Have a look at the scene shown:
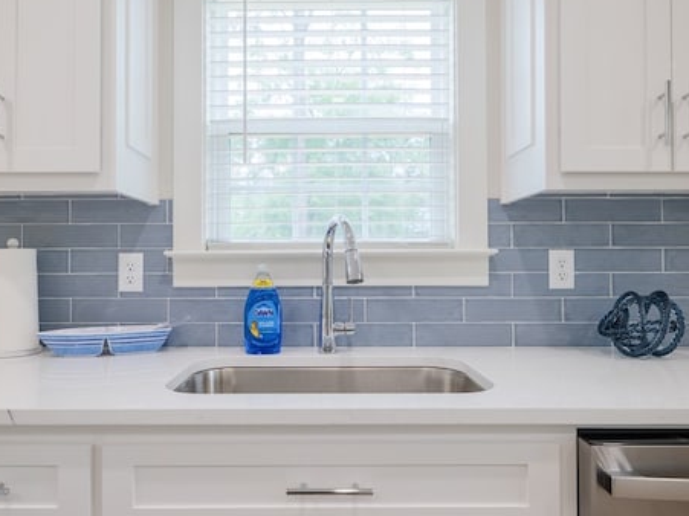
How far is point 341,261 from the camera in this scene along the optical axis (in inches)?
72.1

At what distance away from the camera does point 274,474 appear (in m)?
1.14

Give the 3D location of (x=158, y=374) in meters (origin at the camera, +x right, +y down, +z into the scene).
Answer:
(-0.46, 0.29, 1.42)

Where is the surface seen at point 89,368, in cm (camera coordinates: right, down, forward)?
(-66, 29, 147)

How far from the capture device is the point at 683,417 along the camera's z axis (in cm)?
115

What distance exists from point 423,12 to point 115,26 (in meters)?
0.95

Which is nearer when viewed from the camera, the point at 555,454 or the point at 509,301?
the point at 555,454

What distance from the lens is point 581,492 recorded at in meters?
1.15

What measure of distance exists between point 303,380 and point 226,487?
56cm

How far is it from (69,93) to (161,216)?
1.58 ft

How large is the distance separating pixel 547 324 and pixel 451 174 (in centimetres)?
56

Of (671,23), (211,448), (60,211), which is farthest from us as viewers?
(60,211)

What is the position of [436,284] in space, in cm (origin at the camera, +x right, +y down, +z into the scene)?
(29, 8, 184)

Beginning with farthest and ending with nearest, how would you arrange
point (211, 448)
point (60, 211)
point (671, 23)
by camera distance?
point (60, 211), point (671, 23), point (211, 448)

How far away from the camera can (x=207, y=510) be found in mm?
1128

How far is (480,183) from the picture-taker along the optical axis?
185cm

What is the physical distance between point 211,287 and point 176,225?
23cm

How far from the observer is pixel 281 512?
1.14m

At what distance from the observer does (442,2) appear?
186 cm

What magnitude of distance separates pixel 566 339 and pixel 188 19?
1.55 m

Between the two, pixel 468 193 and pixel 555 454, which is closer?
pixel 555 454

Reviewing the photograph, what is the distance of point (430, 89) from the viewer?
186 cm

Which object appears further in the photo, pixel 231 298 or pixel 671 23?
pixel 231 298
